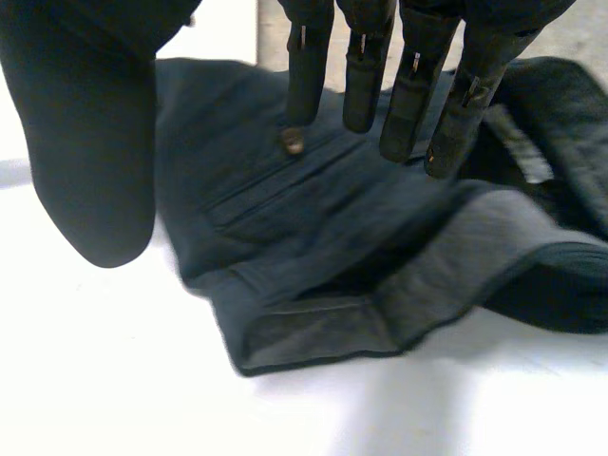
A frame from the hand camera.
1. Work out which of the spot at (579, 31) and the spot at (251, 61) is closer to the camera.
spot at (579, 31)
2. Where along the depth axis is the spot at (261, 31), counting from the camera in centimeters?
91.8
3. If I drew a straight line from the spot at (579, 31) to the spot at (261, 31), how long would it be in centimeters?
65.7
